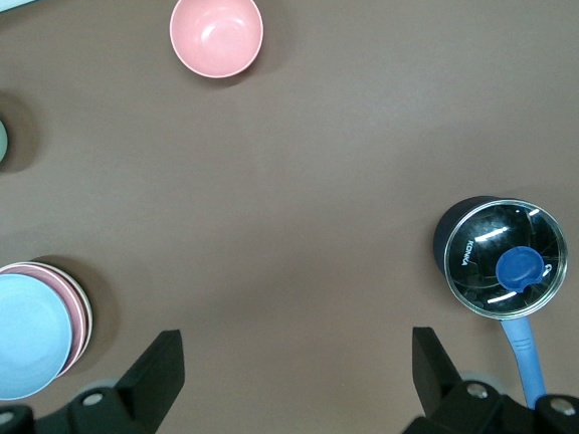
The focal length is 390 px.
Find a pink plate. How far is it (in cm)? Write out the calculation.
Position in the image: (215, 22)
Opposite edges: (170, 30), (262, 30)
Span in the image = 262 - 170 = 92 px
Real span ~ 13.7 cm
Distance = focal length * real span / span in the image = 390 * 13.7 / 92 = 58.1 cm
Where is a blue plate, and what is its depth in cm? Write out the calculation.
Position in the image: (34, 317)
Opposite edges: (35, 279), (35, 392)
Span in the image = 392 - 279 = 113 px
Real span ~ 18.0 cm
Distance = focal length * real span / span in the image = 390 * 18.0 / 113 = 62.1 cm
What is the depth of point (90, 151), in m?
0.641
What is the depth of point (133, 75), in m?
0.625
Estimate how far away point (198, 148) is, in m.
0.632
